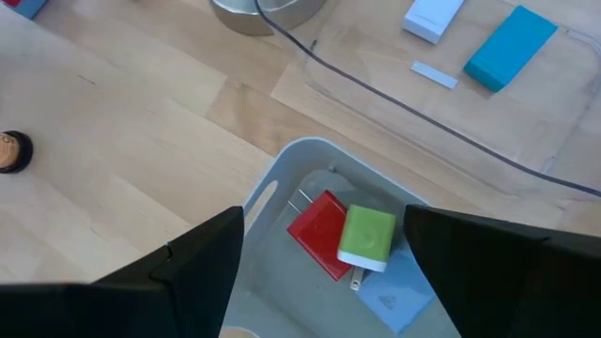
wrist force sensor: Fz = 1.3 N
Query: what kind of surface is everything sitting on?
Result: light wood surface
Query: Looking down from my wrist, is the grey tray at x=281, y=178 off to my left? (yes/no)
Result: yes
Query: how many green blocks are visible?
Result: one
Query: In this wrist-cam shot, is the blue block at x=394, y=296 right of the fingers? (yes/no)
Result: yes
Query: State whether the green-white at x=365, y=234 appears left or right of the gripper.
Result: right
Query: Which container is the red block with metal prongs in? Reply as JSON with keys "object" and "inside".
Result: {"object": "red block", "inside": "grey bin"}
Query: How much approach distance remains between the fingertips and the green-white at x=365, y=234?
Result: about 2.9 inches
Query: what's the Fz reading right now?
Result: 1.3 N
